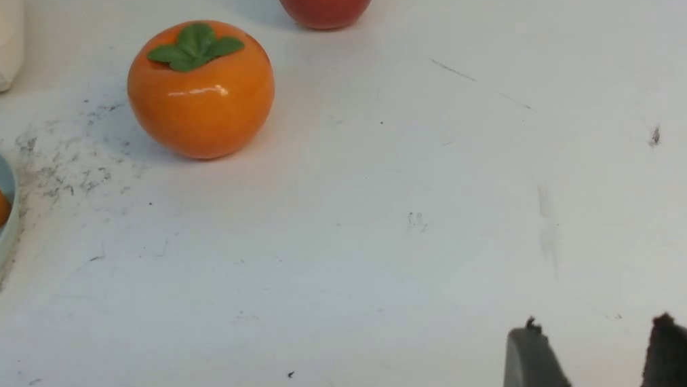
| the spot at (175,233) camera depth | 324 mm |
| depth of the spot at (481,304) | 272 mm |
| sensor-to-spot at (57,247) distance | 324 mm |
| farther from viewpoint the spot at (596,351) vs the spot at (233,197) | The spot at (233,197) |
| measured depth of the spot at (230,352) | 264 mm |
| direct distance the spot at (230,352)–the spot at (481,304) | 112 mm |
